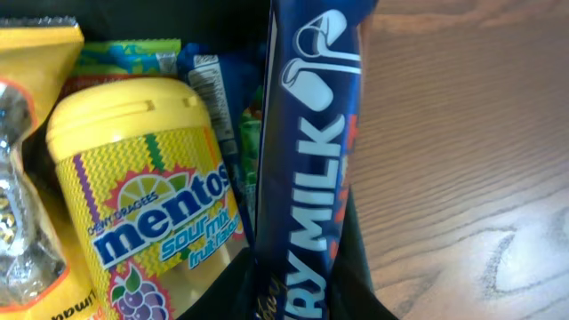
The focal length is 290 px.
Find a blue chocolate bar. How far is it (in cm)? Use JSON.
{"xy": [313, 78], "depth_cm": 6.2}
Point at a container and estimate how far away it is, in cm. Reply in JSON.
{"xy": [140, 169], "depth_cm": 9.0}
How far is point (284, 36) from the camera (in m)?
0.06
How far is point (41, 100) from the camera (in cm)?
8.9
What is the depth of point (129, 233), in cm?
8.8
